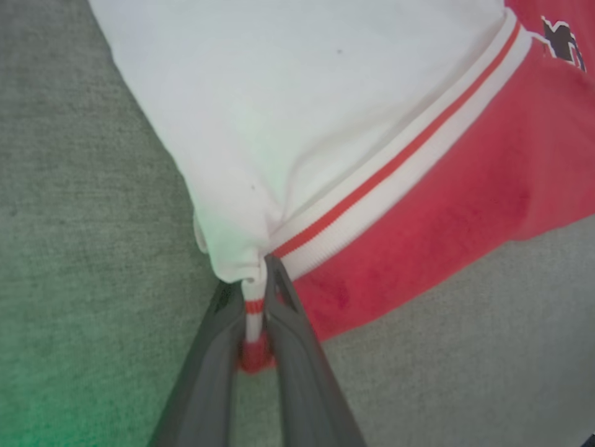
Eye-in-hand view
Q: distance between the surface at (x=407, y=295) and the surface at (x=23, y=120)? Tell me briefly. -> 12.3 cm
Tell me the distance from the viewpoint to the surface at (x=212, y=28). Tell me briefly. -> Roughly 7.6 cm.
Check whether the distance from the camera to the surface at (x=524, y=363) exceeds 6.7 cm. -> yes
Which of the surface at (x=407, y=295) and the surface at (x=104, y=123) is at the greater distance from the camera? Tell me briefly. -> The surface at (x=407, y=295) is further.
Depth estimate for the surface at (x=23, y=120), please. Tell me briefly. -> Roughly 6.0 cm from the viewpoint.
